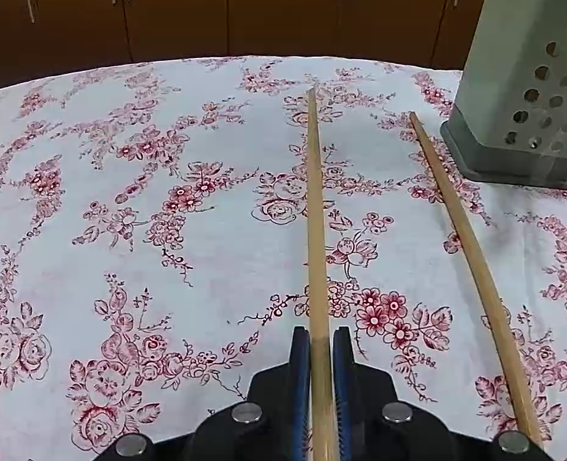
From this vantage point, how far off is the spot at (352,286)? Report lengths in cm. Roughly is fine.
15 cm
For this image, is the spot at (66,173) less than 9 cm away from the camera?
no
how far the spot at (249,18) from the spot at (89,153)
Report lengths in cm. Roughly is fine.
118 cm
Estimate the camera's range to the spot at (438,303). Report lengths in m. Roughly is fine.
0.14 m
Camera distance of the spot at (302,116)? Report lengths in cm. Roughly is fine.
22 cm
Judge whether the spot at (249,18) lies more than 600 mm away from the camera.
yes
